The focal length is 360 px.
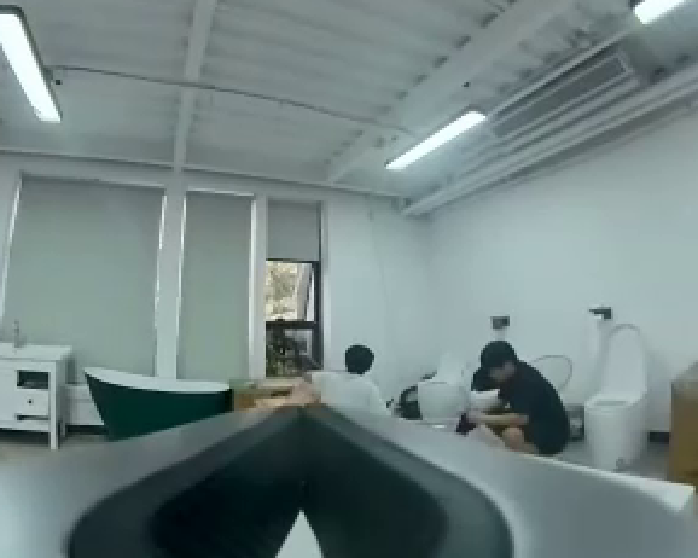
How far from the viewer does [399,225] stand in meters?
4.79

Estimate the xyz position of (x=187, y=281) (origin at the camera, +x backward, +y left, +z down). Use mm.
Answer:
(-3637, 1709, 51)

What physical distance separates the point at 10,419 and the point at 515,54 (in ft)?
15.81

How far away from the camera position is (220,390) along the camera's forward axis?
3.06 metres

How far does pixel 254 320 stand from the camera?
3.87 metres

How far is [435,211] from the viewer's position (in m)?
4.73

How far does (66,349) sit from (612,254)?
16.212 feet

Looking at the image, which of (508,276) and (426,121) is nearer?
(426,121)

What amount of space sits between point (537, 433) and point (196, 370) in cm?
308.6

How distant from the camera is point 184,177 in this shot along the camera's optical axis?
11.980 ft

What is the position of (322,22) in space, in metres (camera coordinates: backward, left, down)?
(-1.916, 0.130, -1.571)

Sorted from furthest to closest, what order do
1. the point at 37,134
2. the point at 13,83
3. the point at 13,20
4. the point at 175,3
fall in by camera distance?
the point at 37,134 > the point at 13,83 > the point at 175,3 > the point at 13,20

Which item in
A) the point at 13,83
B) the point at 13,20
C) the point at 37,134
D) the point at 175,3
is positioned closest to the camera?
the point at 13,20

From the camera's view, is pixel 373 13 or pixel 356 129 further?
pixel 356 129

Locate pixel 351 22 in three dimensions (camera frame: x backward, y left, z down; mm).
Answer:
(-1941, -52, -1579)

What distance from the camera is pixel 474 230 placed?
4201mm

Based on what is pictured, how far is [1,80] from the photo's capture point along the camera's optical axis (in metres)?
1.85

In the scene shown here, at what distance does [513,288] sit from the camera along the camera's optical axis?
3.78 meters

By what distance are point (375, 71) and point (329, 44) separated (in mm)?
460

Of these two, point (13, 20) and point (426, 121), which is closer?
point (13, 20)

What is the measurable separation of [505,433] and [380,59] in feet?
8.70

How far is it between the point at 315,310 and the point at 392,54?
9.853 ft

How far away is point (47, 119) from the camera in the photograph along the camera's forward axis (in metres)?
1.97
